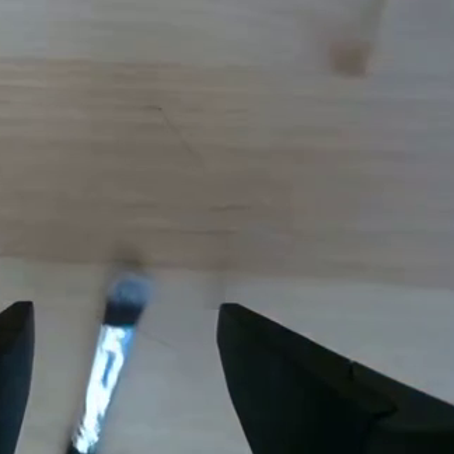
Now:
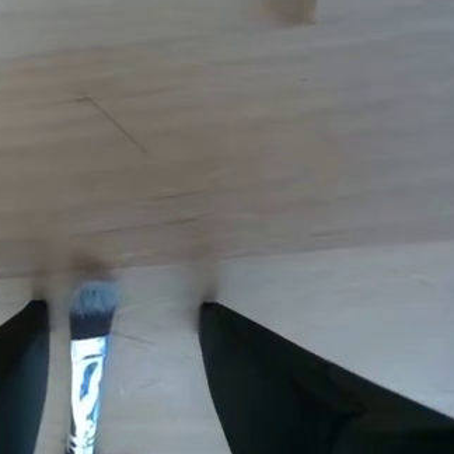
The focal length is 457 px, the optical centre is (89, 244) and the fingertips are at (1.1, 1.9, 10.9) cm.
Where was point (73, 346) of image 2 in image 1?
[102, 333]
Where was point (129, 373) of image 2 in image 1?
[145, 370]
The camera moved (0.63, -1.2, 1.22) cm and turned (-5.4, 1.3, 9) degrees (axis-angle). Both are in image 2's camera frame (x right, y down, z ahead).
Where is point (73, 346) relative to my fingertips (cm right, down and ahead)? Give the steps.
In image 1: (102, 333)
Lens distortion: small
With the camera's turn undone = (102, 333) rotated by (5.4, -1.3, -9) degrees = (102, 287)
Shift in y = 287 − 346 = -59 px
Pixels from centre = 287 − 244 = 43 px
Depth = (focal length × move down − pixels from centre × move ahead) / shift = (457 × (-1.2) − 43 × 1.22) / (-59) = (-548.4 − 52.46) / (-59) = -600.86 / (-59) = 10.2 cm
Right of the camera = (x − centre x) × depth / focal length = (73 − 89) × 10.2 / 457 = -0.4 cm
Down from the camera = (y − centre y) × depth / focal length = (346 − 244) × 10.2 / 457 = 2.3 cm
From the fingertips = (right, down, depth) − fingertips = (-0.4, 2.3, 10.2) − (1.1, 1.9, 10.9) = (-1.5, 0.4, -0.7) cm
Between the fingers? yes
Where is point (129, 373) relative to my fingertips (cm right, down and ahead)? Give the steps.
In image 1: (145, 370)
Lens distortion: small
With the camera's turn undone = (145, 370) rotated by (5.4, -1.3, -9) degrees = (149, 315)
Shift in y = 315 − 373 = -58 px
Pixels from centre = 315 − 244 = 71 px
Depth = (focal length × move down − pixels from centre × move ahead) / shift = (457 × (-1.2) − 71 × 1.22) / (-58) = (-548.4 − 86.62) / (-58) = -635.02 / (-58) = 10.9 cm
Right of the camera = (x − centre x) × depth / focal length = (129 − 89) × 10.9 / 457 = 1.0 cm
Down from the camera = (y − centre y) × depth / focal length = (373 − 244) × 10.9 / 457 = 3.1 cm
From the fingertips = (right, down, depth) − fingertips = (1.0, 3.1, 10.9) − (1.1, 1.9, 10.9) = (-0.1, 1.2, 0.0) cm
Between the fingers? maybe
